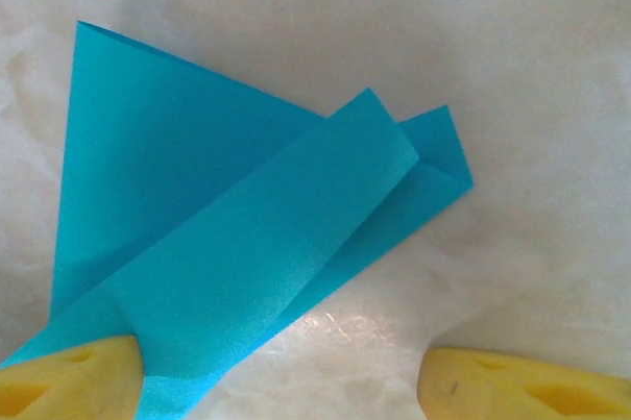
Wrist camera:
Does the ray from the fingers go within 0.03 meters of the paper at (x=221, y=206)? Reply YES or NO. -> NO
